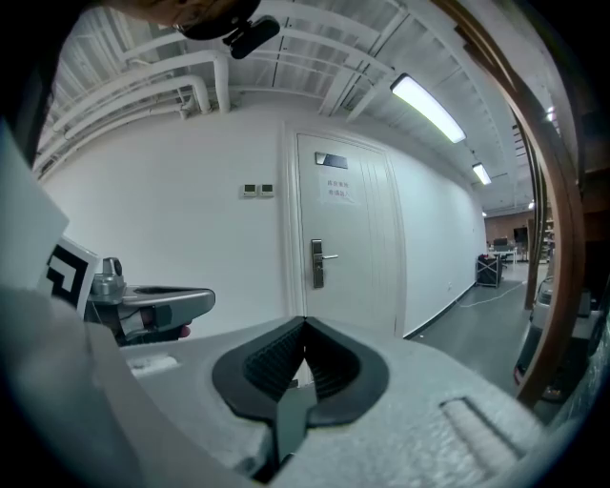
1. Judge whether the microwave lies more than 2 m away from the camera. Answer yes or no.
There isn't a microwave in this view.
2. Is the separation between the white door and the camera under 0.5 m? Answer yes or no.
No
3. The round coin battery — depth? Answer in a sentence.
This photo doesn't show any round coin battery.
